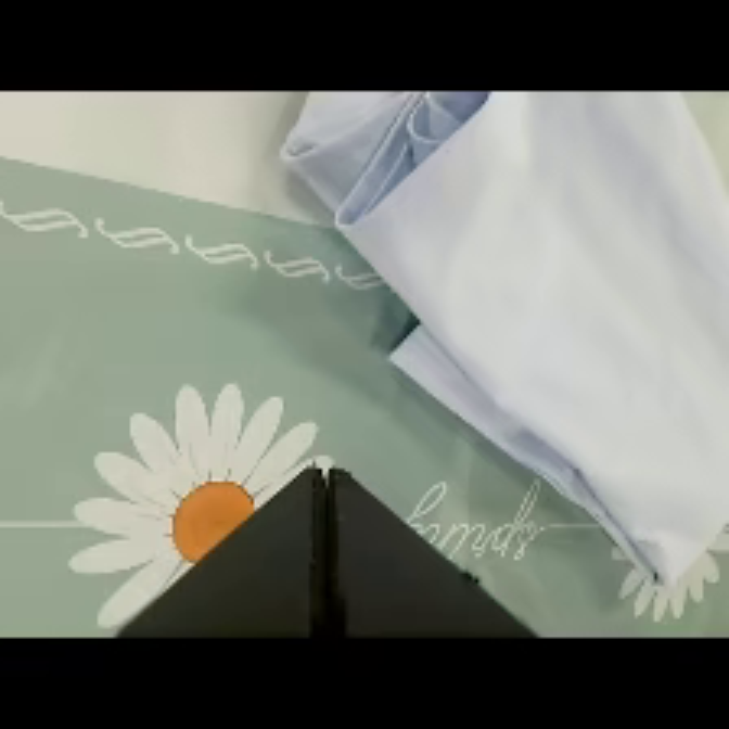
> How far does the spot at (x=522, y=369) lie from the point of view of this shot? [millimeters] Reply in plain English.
Measured from the camera, the spot at (x=522, y=369) is 382 millimeters away.
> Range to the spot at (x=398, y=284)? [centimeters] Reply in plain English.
Measured from the camera, the spot at (x=398, y=284) is 35.1 centimeters away.
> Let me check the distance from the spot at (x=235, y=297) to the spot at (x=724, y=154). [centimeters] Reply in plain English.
The real-world distance between the spot at (x=235, y=297) and the spot at (x=724, y=154) is approximately 31.1 centimeters.
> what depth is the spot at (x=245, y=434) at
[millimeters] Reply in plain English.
The spot at (x=245, y=434) sits 334 millimeters from the camera.
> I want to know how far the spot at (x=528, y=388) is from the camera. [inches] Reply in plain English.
The spot at (x=528, y=388) is at a depth of 15.1 inches.
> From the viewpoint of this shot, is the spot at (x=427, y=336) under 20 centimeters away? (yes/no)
no
